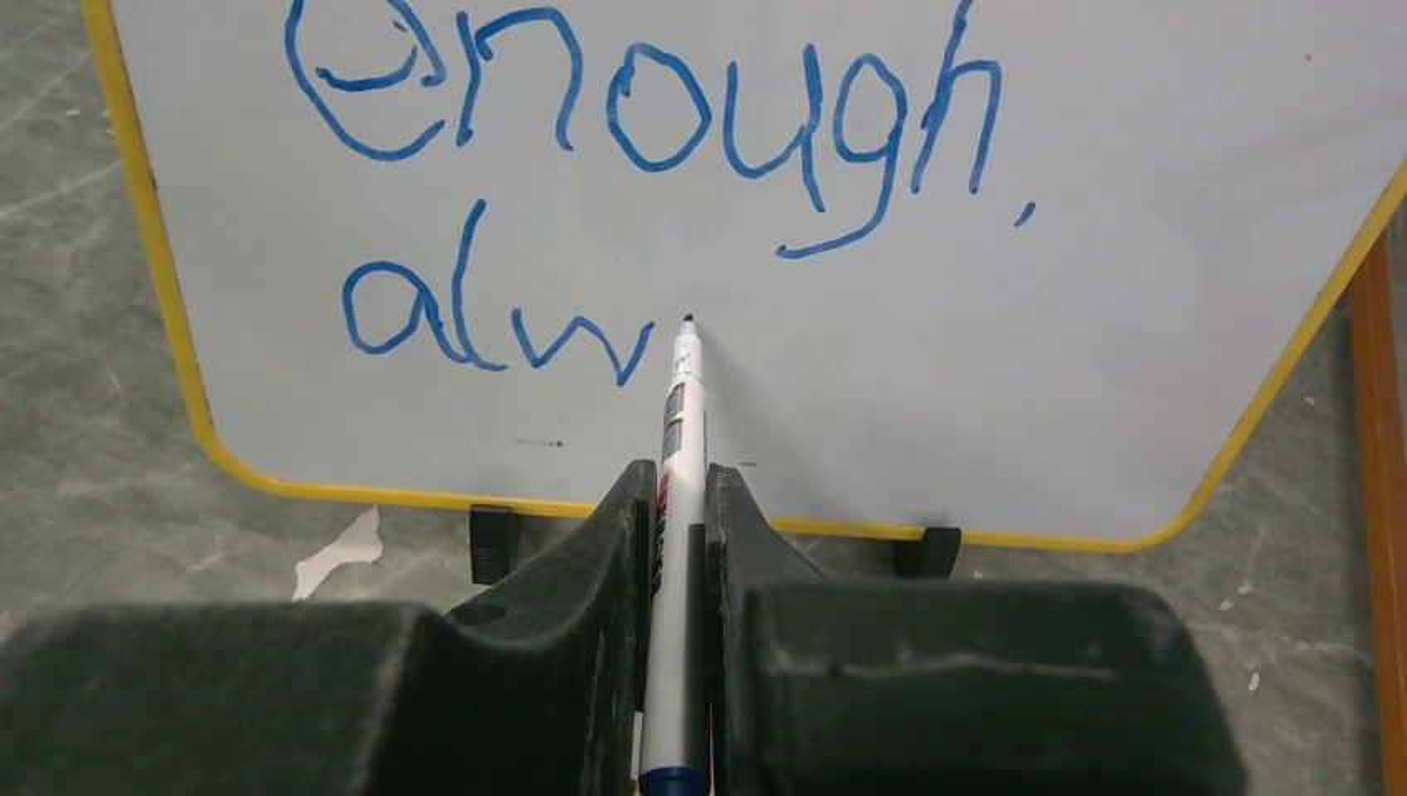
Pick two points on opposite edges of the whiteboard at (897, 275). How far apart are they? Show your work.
True size ≈ 35.1 cm
Edge pixels: (155, 275), (1348, 275)
Size in pixels = 1348 − 155 = 1193 px
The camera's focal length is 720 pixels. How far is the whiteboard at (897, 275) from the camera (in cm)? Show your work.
Distance = focal length × true size / size in pixels = 720 × 35.1 / 1193 = 21.2 cm
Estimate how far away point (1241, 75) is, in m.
0.188
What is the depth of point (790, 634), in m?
0.035
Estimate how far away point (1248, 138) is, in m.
0.197
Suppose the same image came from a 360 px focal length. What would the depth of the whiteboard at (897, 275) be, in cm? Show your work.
Distance = focal length × true size / size in pixels = 360 × 35.1 / 1193 = 10.6 cm
